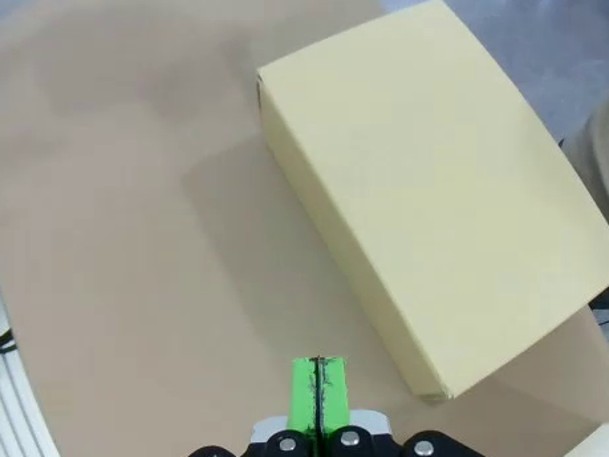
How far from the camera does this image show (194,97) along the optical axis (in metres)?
0.57

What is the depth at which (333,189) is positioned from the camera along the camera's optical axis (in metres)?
0.40

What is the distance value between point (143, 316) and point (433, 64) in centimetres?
38.7

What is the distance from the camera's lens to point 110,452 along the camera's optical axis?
43.2 cm

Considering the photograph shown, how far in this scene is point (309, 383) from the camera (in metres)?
0.13

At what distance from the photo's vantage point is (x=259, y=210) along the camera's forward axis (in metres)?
0.52

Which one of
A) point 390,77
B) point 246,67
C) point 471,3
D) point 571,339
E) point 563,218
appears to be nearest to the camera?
point 563,218

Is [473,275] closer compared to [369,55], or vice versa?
[473,275]

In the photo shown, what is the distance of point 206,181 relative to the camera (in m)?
0.53

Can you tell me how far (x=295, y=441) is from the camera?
0.10 metres

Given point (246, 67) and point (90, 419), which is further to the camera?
point (246, 67)

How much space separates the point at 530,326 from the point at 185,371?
33.0 centimetres

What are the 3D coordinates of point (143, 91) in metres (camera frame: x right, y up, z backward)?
(-0.204, 0.175, -0.570)

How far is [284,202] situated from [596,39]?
6.769 ft

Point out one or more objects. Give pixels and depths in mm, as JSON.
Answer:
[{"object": "box", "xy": [439, 186], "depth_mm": 395}]

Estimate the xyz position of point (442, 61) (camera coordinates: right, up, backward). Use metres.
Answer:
(0.132, 0.164, -0.436)

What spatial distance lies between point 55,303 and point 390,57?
0.44m

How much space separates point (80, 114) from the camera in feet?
1.84
